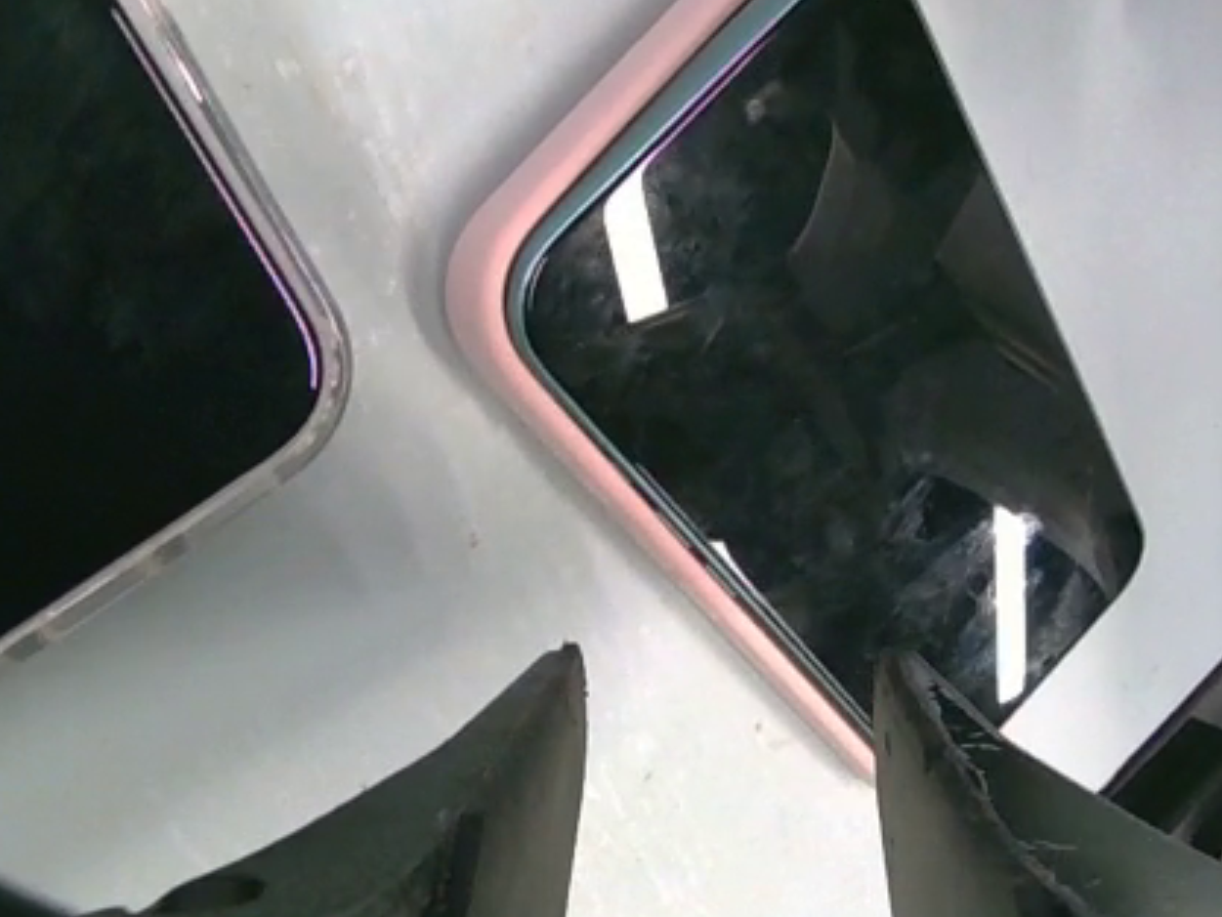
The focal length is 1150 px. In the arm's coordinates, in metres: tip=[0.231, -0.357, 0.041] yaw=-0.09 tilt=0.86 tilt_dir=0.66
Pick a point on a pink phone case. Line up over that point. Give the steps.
Pink phone case: at (490, 300)
Spot straight below the gripper: (584, 604)
Gap right in the picture ≈ -0.017 m
Gap up in the picture ≈ 0.048 m
Picture right, in the arm's axes = (cos(yaw), sin(yaw)) = (cos(-0.09), sin(-0.09)) = (0.996, -0.090)
Picture up, in the arm's axes = (-sin(yaw), cos(yaw)) = (0.090, 0.996)
Move = gap right * picture right + gap up * picture up = -0.017 * (0.996, -0.090) + 0.048 * (0.090, 0.996) = (-0.013, 0.049) m
New position = tip + move = (0.231, -0.357) + (-0.013, 0.049) = (0.218, -0.308) m
Length of the move = sqrt((-0.013)^2 + 0.049^2) = 0.051 m
Lined up before the move (within 0.02 m)? 0.051 >= 0.02, so no
